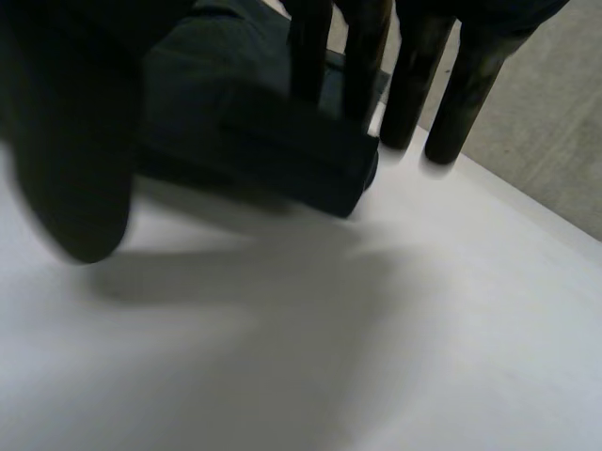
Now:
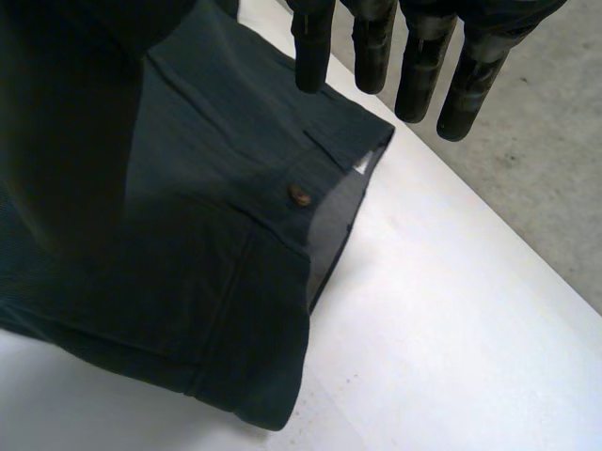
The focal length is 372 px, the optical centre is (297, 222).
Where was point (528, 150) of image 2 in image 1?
out of view
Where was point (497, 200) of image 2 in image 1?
out of view
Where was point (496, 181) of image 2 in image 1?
out of view
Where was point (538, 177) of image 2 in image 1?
out of view
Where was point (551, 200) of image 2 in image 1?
out of view
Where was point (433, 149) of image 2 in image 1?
[592, 235]
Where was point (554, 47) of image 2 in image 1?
out of view
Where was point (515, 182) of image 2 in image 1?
out of view
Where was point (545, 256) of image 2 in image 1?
out of view
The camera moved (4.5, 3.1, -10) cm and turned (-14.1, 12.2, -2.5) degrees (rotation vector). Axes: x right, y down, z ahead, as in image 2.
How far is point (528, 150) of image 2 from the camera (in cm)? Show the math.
Same point in image 1: out of view, so can't triangulate
Depth ~ 57.2 cm
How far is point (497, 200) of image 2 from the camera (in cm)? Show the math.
Same point in image 1: out of view, so can't triangulate
Depth ~ 61.3 cm
